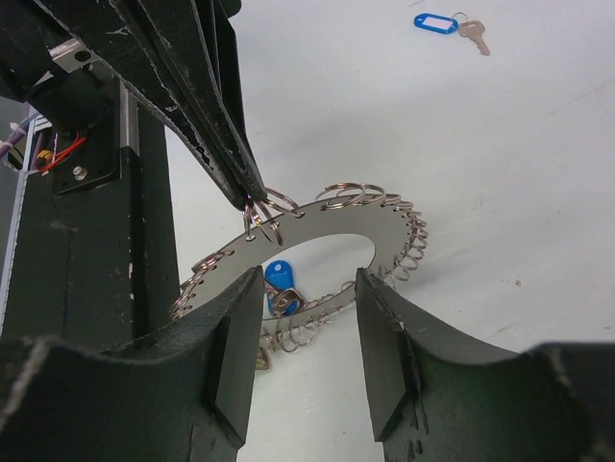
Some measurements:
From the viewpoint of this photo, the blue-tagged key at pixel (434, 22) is 40.0 cm away.
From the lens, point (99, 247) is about 33.9 cm away.
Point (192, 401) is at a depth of 6.3 cm.
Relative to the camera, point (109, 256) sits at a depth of 33.2 cm.
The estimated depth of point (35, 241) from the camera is 35.5 cm.
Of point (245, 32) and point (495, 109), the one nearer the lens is point (495, 109).
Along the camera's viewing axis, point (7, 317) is 32.0 cm out.
